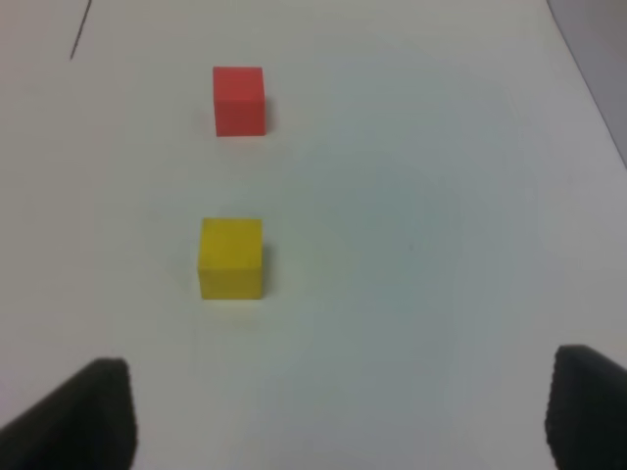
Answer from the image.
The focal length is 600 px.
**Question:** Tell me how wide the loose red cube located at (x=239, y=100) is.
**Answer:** It's about 41 millimetres across.

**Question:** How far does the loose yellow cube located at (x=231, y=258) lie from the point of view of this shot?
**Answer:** About 383 millimetres from the camera.

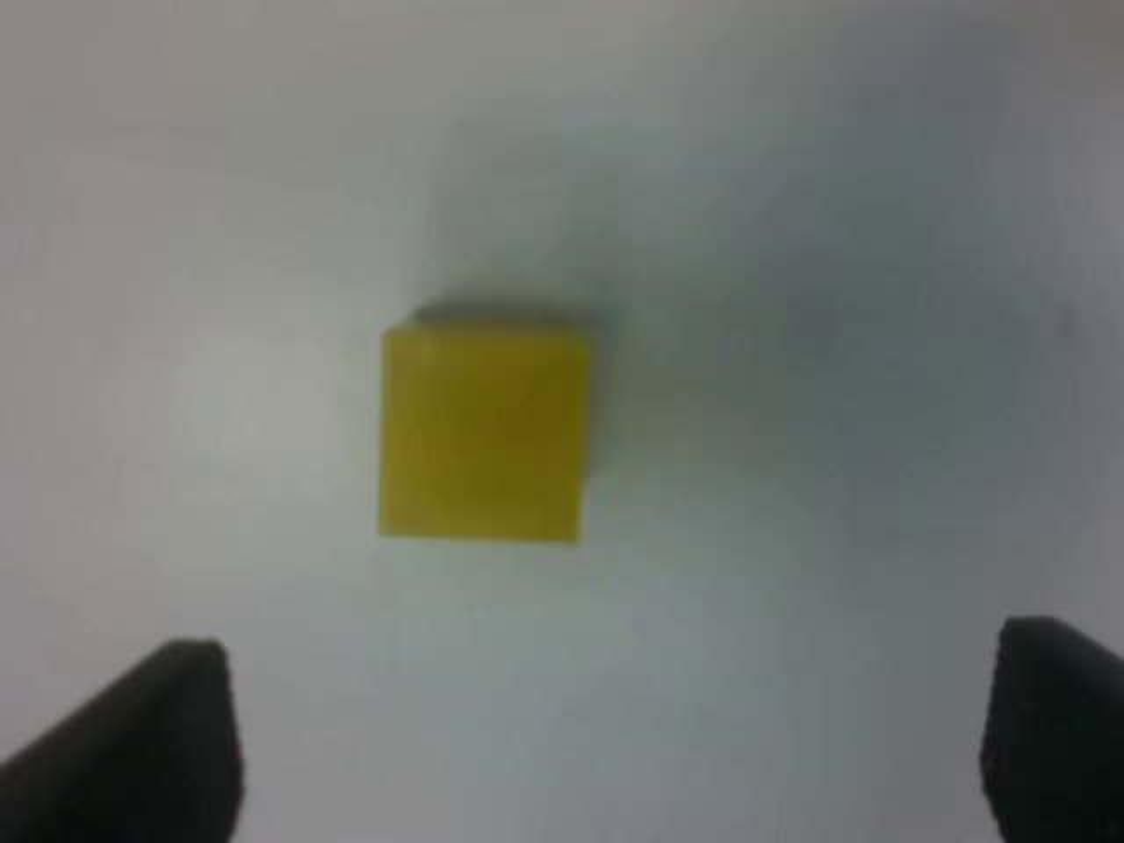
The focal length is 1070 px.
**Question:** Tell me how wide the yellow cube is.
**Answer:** It's about 40 millimetres across.

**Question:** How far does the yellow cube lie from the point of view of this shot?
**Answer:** About 208 millimetres from the camera.

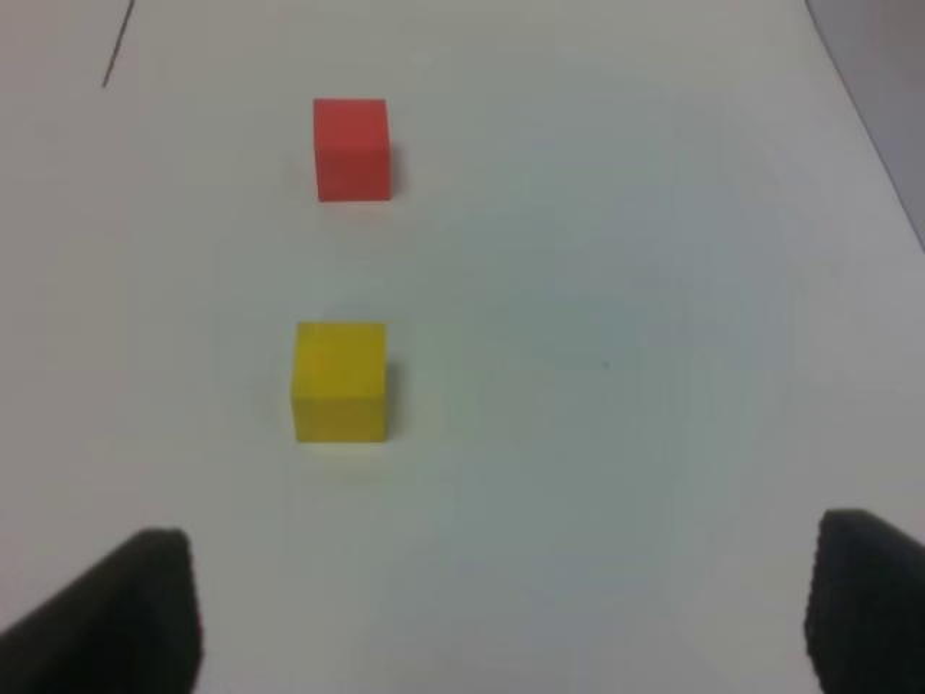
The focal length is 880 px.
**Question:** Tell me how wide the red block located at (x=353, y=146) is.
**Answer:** It's about 41 millimetres across.

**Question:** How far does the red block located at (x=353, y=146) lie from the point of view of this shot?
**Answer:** About 476 millimetres from the camera.

